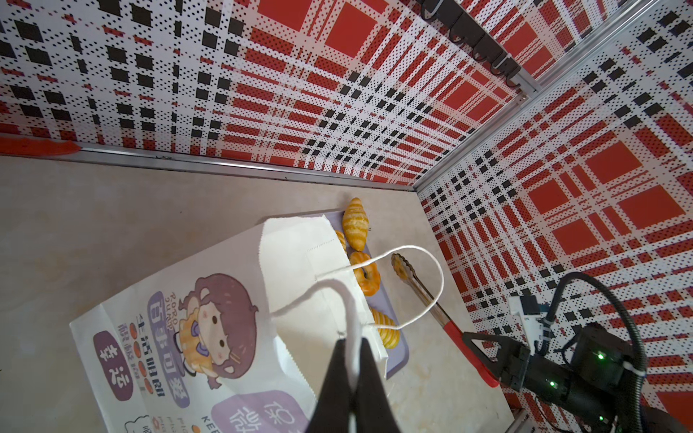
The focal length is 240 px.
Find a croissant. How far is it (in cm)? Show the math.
Pixel: (354, 221)
Edges: (355, 197), (355, 249)
Size in pixels = 249 - 197 = 52 px
Actual size ≈ 13.4 cm
Distance from the camera = focal length · actual size / size in pixels = 240 · 13.4 / 52 = 61.8 cm
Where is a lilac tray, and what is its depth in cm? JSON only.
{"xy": [379, 301], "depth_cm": 60.2}
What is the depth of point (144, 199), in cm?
43.5
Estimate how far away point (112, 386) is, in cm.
23.4
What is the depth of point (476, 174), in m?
0.826
